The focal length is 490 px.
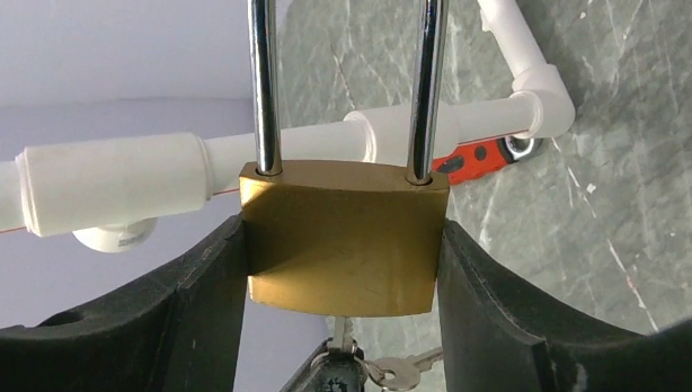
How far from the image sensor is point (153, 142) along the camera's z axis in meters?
0.195

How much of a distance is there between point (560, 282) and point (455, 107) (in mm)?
186

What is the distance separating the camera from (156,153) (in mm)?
192

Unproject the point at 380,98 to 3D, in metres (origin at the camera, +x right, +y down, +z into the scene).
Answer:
(0.039, -0.112, 0.553)

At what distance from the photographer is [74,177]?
176 millimetres

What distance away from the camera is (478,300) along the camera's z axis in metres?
0.090

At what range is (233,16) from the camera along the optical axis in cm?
70.9

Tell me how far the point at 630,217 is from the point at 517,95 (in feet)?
0.369

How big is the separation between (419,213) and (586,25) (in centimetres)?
27.2

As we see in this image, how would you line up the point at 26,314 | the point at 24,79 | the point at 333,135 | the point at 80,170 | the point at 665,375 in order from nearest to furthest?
the point at 665,375 < the point at 80,170 < the point at 333,135 < the point at 26,314 < the point at 24,79

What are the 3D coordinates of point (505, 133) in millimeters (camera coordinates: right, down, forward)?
(102, -40, 308)

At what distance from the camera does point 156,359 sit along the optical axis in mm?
79

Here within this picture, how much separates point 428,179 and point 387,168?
0.014 m

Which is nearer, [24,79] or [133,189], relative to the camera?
[133,189]

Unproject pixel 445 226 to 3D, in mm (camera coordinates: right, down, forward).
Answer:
(28, 8, 135)

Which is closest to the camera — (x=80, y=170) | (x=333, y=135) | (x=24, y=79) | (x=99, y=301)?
(x=99, y=301)

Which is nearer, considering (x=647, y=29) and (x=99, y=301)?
(x=99, y=301)

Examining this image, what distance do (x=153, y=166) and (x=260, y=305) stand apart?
0.604m

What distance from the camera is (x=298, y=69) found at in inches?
28.56

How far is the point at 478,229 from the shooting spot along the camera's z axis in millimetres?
450

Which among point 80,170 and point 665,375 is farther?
point 80,170

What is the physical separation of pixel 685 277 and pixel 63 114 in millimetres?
828

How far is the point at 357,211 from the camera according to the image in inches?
5.19
